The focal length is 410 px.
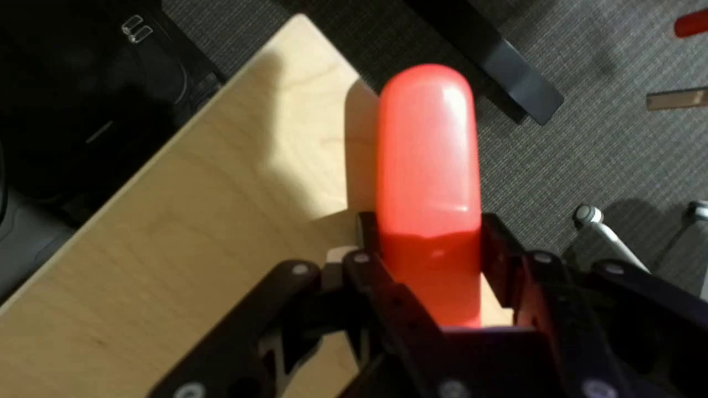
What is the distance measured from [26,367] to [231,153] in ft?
0.395

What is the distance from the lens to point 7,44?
596mm

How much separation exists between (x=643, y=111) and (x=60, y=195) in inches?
51.68

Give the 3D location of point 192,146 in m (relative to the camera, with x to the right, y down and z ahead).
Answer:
(-0.064, -0.021, 0.159)

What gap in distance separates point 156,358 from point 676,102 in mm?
582

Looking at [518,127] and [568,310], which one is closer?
[568,310]

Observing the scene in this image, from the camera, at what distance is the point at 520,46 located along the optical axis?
3.247 feet

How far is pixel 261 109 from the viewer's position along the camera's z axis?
0.525ft

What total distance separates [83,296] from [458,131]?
0.160 metres

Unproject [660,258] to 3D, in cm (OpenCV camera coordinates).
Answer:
(85.0, 16.4, 113.8)

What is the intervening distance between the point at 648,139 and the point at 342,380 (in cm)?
120.4

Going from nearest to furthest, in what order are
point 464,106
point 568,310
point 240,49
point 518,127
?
point 568,310 → point 464,106 → point 240,49 → point 518,127

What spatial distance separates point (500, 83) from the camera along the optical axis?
0.925 metres

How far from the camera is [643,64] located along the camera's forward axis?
1036 millimetres

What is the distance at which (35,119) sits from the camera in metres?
0.616

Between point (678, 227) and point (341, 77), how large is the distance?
1.330 m

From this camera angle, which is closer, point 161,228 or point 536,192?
point 161,228

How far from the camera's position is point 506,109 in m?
1.008

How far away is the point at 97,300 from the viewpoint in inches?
6.43

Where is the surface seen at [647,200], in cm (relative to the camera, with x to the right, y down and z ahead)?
(78.9, 0.1, 110.2)

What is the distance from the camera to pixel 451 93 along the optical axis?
0.485 ft

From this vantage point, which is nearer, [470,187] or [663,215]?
[470,187]

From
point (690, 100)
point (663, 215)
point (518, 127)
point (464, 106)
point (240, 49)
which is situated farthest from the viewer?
point (663, 215)
